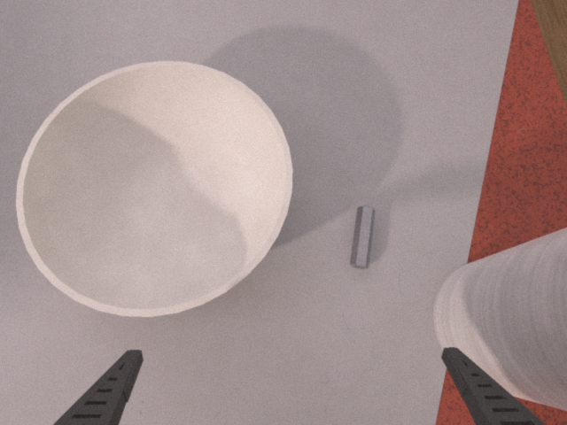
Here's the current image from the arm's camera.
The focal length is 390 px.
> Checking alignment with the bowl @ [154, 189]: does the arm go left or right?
left
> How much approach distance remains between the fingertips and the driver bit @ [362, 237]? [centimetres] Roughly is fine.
around 7 cm
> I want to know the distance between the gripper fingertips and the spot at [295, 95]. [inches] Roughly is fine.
around 6 in
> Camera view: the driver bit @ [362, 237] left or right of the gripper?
right
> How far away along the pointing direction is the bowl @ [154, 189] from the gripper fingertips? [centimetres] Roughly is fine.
around 10 cm
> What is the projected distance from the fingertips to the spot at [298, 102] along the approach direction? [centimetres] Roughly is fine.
around 14 cm
